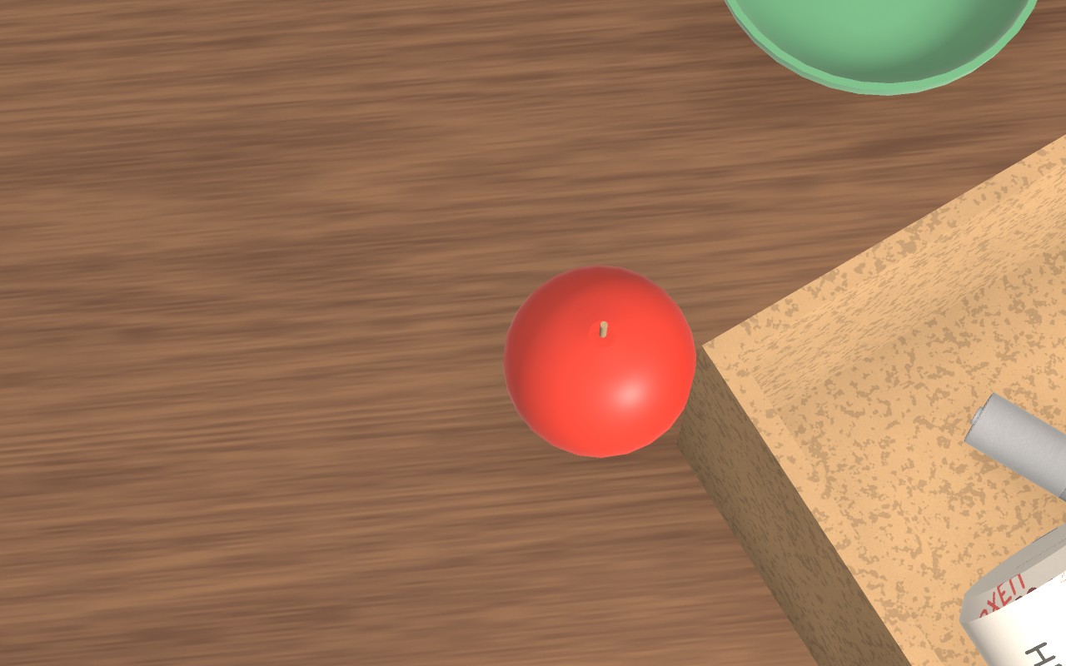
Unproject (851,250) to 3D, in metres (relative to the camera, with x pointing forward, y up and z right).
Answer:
(0.864, 0.031, 0.120)

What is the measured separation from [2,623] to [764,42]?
13.76 inches

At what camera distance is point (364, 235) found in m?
0.864

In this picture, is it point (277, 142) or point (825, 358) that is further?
point (277, 142)

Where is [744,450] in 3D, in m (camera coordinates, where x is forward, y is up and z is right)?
(0.748, -0.039, 0.069)

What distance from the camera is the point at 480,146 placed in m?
0.876

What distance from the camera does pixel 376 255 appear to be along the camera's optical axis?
86.2 centimetres

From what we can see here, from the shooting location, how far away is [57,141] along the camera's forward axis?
875mm

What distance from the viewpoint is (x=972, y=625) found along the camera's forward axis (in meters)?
0.761

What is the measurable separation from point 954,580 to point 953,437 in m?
0.053

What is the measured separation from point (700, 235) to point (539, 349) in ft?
0.346

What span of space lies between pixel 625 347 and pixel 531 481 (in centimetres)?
7.7

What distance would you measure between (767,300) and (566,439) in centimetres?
10.8

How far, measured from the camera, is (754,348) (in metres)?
0.731

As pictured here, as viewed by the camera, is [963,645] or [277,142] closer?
[963,645]

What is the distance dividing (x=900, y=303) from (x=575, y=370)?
0.382 feet

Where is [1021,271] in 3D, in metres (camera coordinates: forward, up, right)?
(0.859, 0.023, 0.183)

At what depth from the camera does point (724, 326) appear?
854 millimetres

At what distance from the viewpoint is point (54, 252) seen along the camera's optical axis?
2.824ft

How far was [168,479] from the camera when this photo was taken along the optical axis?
2.736 ft

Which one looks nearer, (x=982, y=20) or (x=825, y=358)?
(x=825, y=358)
